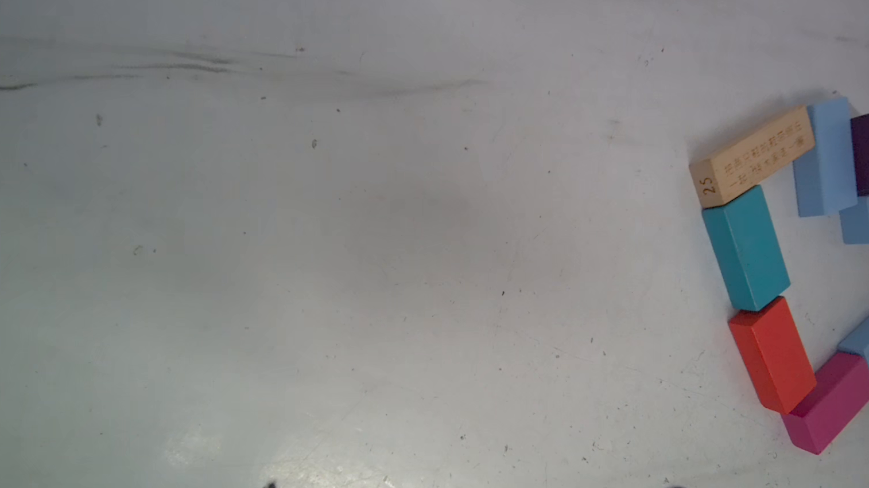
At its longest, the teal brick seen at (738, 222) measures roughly 59 millimetres.
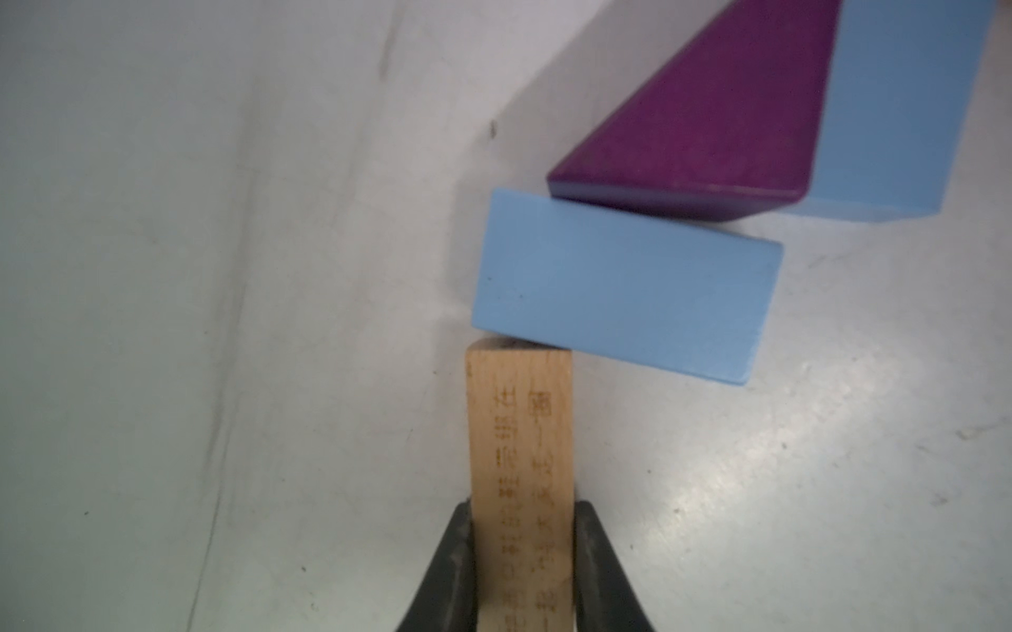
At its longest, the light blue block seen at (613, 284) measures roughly 55 millimetres.
